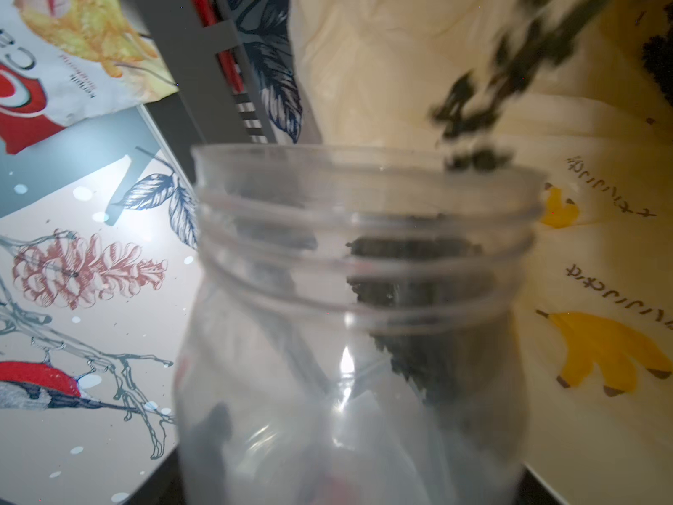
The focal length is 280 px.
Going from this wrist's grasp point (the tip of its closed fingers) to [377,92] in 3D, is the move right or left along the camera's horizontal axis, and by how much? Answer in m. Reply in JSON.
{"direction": "right", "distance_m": 0.029}

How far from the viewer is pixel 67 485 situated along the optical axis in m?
0.503

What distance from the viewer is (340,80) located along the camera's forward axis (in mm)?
171

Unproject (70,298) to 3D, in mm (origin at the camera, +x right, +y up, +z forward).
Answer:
(-367, -58, 384)

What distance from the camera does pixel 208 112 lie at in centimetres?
20.7

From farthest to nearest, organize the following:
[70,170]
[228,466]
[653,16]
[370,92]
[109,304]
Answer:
[109,304]
[70,170]
[653,16]
[370,92]
[228,466]

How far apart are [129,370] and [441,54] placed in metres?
0.579

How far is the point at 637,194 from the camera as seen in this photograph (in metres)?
0.224

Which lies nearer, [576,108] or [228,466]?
[228,466]

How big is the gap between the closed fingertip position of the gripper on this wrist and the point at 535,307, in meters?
0.171

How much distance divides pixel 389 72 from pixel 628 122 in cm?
19.5

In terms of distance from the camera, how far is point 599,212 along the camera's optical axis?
22.4 centimetres

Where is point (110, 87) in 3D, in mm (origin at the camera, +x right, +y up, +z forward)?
(-199, 136, 243)

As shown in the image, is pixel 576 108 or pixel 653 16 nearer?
pixel 576 108

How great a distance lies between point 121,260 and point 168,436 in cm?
36.3

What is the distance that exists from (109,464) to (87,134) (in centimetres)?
54.9

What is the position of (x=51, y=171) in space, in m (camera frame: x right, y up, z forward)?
(-0.330, 0.088, 0.318)

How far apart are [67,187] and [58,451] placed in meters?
0.434

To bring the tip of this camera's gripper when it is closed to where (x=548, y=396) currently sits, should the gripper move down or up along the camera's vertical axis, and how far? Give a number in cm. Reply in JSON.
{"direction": "down", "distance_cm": 2.5}

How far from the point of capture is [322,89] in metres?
0.171

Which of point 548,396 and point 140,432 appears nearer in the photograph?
point 548,396

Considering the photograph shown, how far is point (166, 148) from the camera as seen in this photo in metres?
0.304

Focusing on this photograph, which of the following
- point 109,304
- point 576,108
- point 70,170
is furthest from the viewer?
point 109,304

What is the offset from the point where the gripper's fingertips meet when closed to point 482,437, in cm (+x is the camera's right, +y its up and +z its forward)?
(8.2, -4.6, 6.3)

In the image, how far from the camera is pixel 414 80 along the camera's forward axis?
0.590ft

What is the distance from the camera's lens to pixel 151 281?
419 millimetres

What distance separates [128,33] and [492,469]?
0.983 ft
